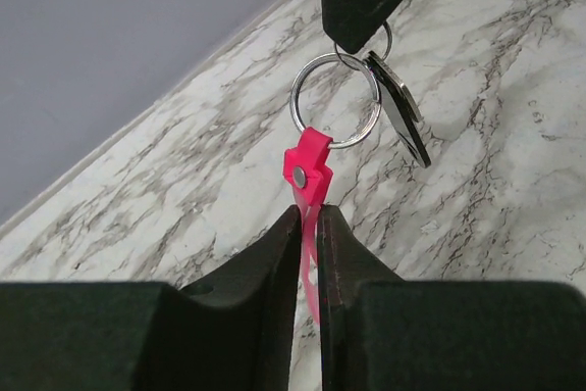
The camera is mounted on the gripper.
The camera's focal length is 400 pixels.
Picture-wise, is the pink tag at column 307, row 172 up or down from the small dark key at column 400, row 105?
down
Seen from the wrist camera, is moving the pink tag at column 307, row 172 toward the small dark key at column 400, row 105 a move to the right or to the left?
right
